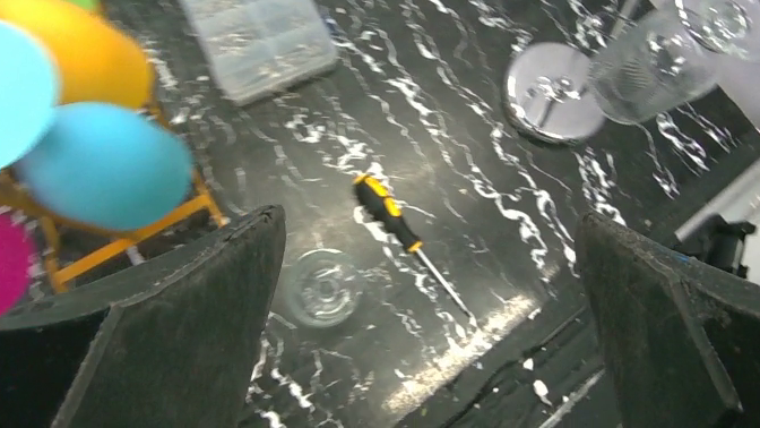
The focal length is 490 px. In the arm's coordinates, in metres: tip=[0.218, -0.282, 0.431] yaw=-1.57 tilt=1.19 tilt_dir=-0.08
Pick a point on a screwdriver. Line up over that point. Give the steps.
Screwdriver: pixel (372, 195)
Where the gripper would land: (361, 288)
Offset right in the image: about 0.007 m
Offset up in the image: about 0.099 m
Image right, in the arm's axes = (cos(yaw), sin(yaw)) = (cos(-1.57), sin(-1.57)) = (0.001, -1.000)
Image up, in the arm's axes = (-sin(yaw), cos(yaw)) = (1.000, 0.001)
Move = offset right * image right + offset up * image up = 0.007 * (0.001, -1.000) + 0.099 * (1.000, 0.001) = (0.099, -0.007) m
Goal = tip + move = (0.218, -0.282) + (0.099, -0.007) = (0.317, -0.289) m
Distance to move = sqrt(0.099^2 + (-0.007)^2) = 0.099 m
Already lined up (within 0.02 m)? 0.099 >= 0.02, so no
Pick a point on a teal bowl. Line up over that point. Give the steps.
Teal bowl: pixel (106, 170)
Where the gripper would land: (361, 288)
Offset right in the image: about -0.165 m
Offset up in the image: about 0.053 m
Image right, in the arm's axes = (cos(yaw), sin(yaw)) = (cos(-1.57), sin(-1.57)) = (0.001, -1.000)
Image up, in the arm's axes = (-sin(yaw), cos(yaw)) = (1.000, 0.001)
Move = offset right * image right + offset up * image up = -0.165 * (0.001, -1.000) + 0.053 * (1.000, 0.001) = (0.053, 0.165) m
Goal = tip + move = (0.218, -0.282) + (0.053, 0.165) = (0.271, -0.117) m
Distance to move = sqrt(0.053^2 + 0.165^2) = 0.173 m
Already lined up (within 0.02 m)? 0.173 >= 0.02, so no
